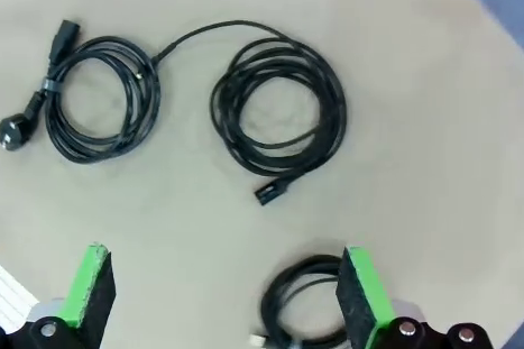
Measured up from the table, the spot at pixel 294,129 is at 0.00 m.
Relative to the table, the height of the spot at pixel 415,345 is 0.32 m.
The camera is 0.41 m above the table.
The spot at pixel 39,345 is 0.33 m above the table.
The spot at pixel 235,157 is 0.02 m above the table.
